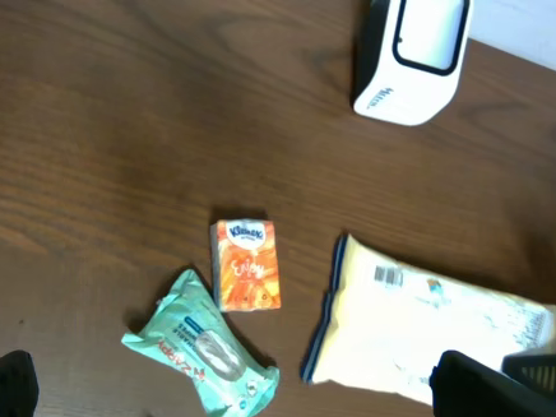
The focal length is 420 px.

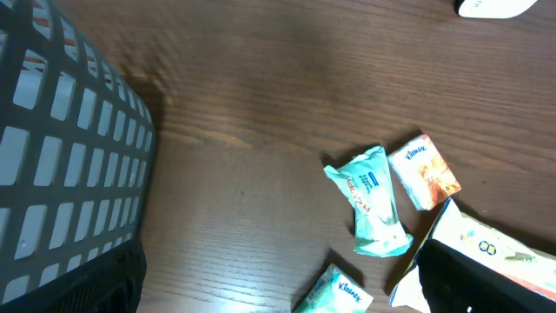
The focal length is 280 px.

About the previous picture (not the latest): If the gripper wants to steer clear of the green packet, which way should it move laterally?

right

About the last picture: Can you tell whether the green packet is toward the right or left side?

right

